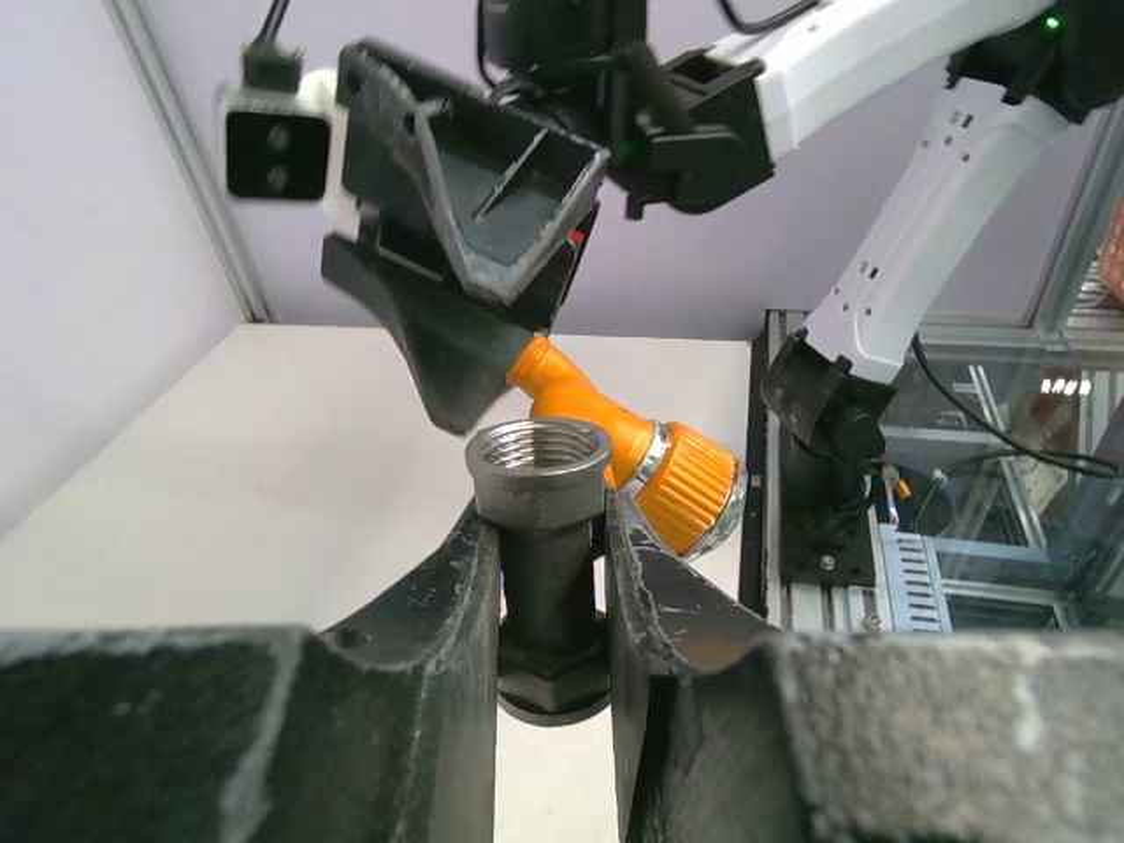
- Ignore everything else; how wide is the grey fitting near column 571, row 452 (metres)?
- Roughly 0.023 m.
